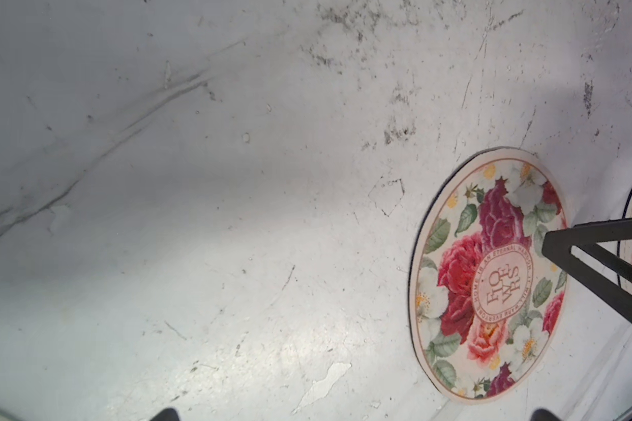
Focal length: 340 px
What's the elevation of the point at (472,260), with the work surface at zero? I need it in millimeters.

approx. 0 mm

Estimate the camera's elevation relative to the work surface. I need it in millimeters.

approx. 167 mm

